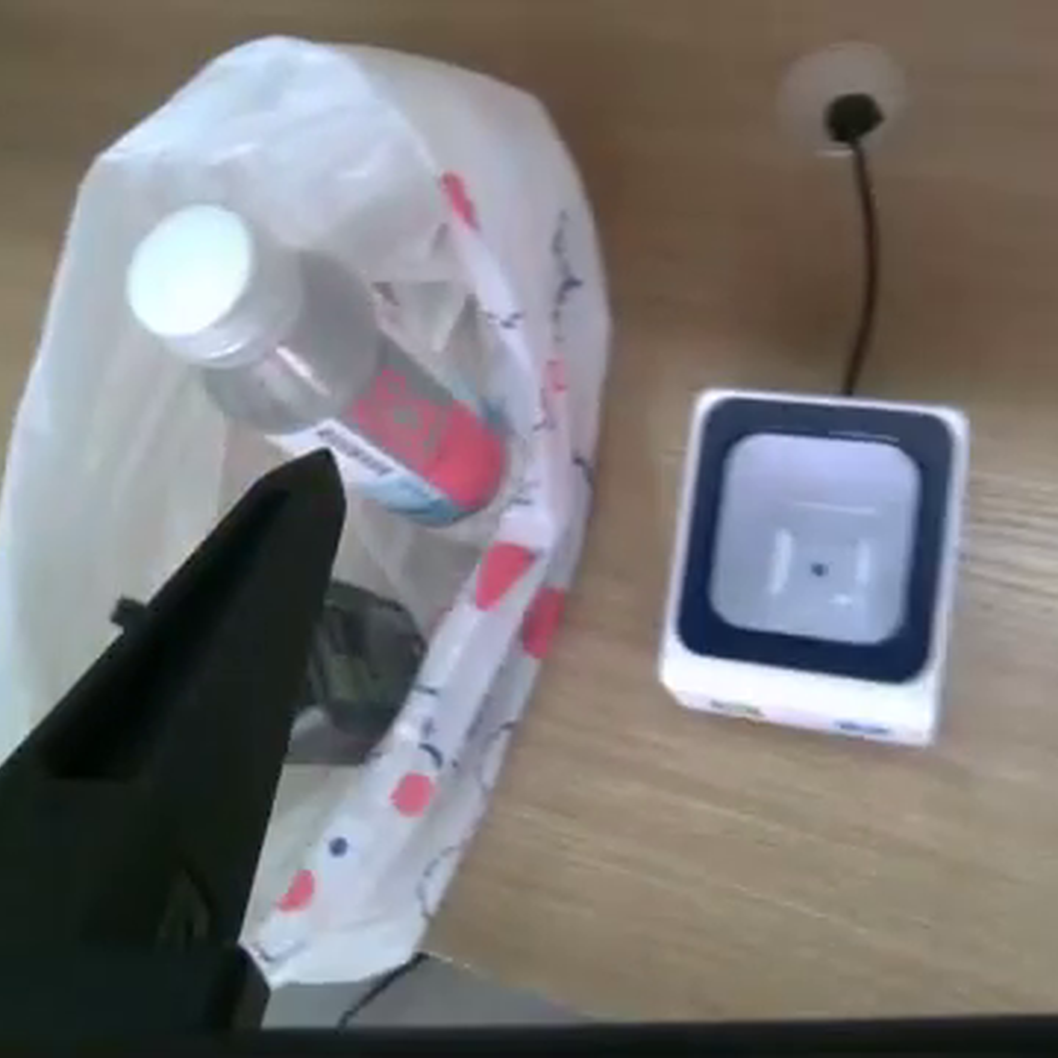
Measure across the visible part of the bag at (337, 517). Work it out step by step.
True size ~ 20.7 cm
Edge pixels: (16, 428), (568, 582)
Size in pixels = sqrt((568 - 16)**2 + (582 - 428)**2) = 573 px
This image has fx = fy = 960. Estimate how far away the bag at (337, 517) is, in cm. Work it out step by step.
Distance from the camera = focal length * true size / size in pixels = 960 * 20.7 / 573 = 34.7 cm
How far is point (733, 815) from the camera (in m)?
0.355
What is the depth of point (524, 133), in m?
0.345
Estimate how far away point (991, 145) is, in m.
0.399
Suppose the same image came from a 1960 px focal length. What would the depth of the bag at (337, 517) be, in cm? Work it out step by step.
Distance from the camera = focal length * true size / size in pixels = 1960 * 20.7 / 573 = 70.8 cm
